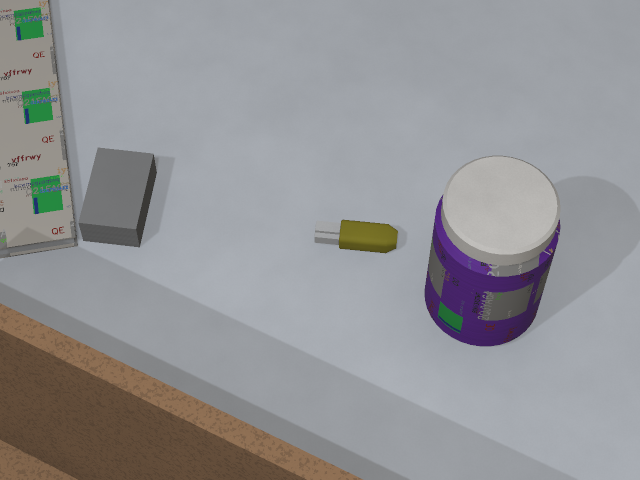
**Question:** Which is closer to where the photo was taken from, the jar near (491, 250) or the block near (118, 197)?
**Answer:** The jar

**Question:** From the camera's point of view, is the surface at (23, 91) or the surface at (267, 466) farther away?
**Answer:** The surface at (23, 91)

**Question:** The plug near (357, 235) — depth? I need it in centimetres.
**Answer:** 82.4 centimetres

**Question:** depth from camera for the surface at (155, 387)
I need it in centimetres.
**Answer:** 60.0 centimetres

